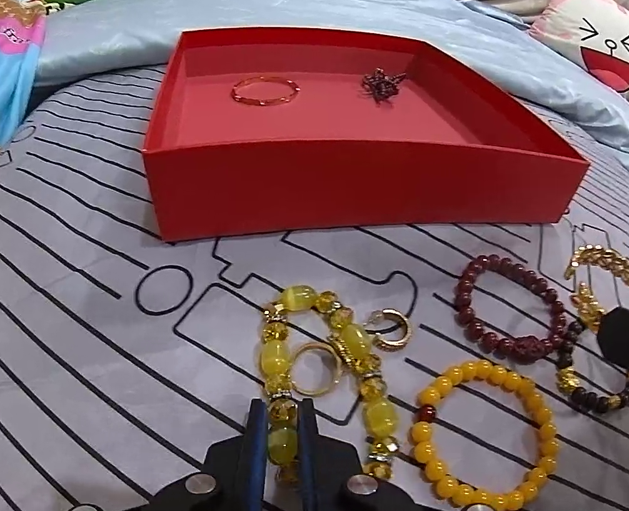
Is the camera closer to point (59, 27) than to the red box at (344, 211)? (Y/N)
=> N.
Please determine whether point (47, 474) is closer to the camera than point (379, 158). (Y/N)
=> Y.
Okay, point (297, 72) versus the small ear cuff at (391, 329): which one's closer to the camera?
=> The small ear cuff at (391, 329).
Find the depth of point (339, 207). No need to be exact.
=> 7 inches.
Need depth of point (326, 334) from the camera. No need to be exact.
=> 6 inches.
